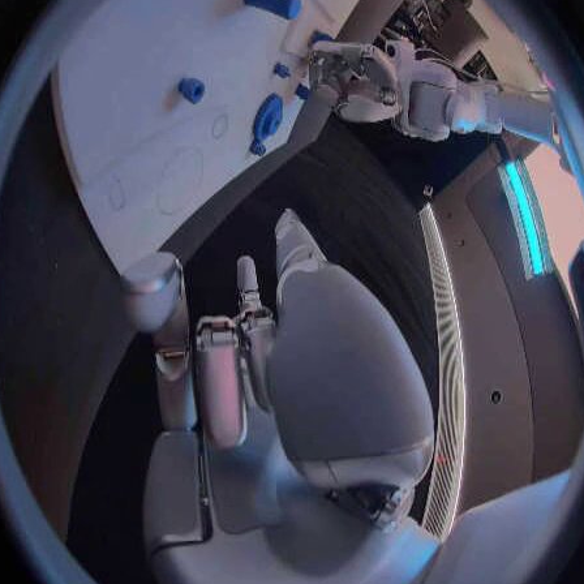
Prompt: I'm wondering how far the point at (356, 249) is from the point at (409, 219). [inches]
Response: ~54.0 in.

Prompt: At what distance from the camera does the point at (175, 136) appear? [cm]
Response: ~10.4 cm.

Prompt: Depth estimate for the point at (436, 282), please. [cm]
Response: ~140.9 cm.

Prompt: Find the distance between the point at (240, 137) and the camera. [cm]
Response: ~19.5 cm.

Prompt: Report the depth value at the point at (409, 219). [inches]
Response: ~70.5 in.

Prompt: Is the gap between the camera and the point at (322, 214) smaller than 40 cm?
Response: No.

